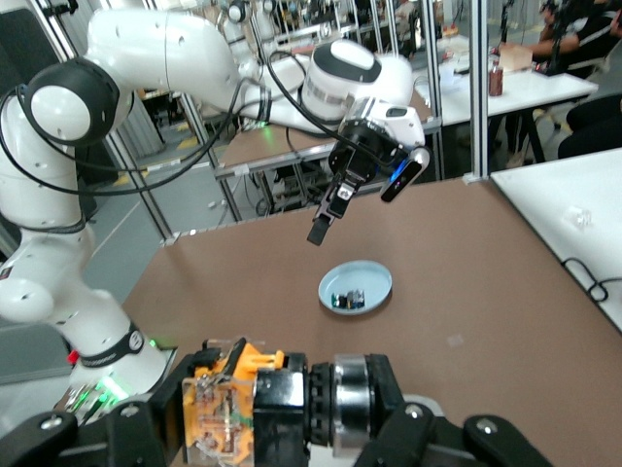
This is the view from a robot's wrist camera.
Tell me the distance between the switch at pixel (348, 300) and point (209, 346).
(a) 0.795 m (b) 0.429 m
a
What is the depth value of point (63, 104)?
(a) 0.703 m (b) 0.497 m (c) 1.407 m (d) 0.995 m
b
Find the distance between point (412, 428) and point (549, 376).
(a) 0.702 m (b) 0.408 m (c) 0.138 m (d) 0.237 m
a
the camera and the switch at pixel (348, 300) less than 1.6 m apart?
(a) Yes (b) No
a
